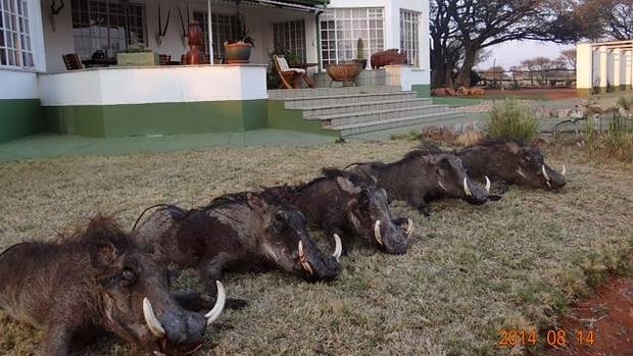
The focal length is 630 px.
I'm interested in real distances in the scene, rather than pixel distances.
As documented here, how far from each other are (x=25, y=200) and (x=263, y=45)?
12306 millimetres

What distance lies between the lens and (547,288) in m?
3.82

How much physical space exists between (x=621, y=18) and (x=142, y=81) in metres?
30.6

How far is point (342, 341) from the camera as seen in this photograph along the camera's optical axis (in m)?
3.10

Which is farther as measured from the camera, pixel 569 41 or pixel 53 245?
pixel 569 41

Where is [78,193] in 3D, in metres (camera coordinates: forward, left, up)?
(6.66, 2.51, -0.16)

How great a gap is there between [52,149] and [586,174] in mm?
8038

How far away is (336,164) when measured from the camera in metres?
8.09

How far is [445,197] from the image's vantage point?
5.79 metres

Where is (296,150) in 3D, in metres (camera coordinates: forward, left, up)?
(9.67, 0.31, 0.42)

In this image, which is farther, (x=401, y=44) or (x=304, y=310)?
(x=401, y=44)

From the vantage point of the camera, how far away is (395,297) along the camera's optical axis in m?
3.66

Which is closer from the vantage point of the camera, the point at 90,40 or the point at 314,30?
the point at 90,40

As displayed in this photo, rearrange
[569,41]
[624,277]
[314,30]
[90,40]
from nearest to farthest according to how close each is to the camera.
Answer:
1. [624,277]
2. [90,40]
3. [314,30]
4. [569,41]

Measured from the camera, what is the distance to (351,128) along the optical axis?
11945 mm

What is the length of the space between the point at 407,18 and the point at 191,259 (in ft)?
51.6

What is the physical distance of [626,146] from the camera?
8047 millimetres

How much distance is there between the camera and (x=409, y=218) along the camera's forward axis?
520 centimetres

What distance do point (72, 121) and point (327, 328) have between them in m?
10.0

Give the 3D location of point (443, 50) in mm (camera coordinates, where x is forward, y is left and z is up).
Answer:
(31375, -6321, 6346)

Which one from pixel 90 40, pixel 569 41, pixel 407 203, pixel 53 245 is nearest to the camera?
pixel 53 245

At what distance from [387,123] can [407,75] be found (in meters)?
3.76

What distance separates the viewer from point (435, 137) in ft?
34.6
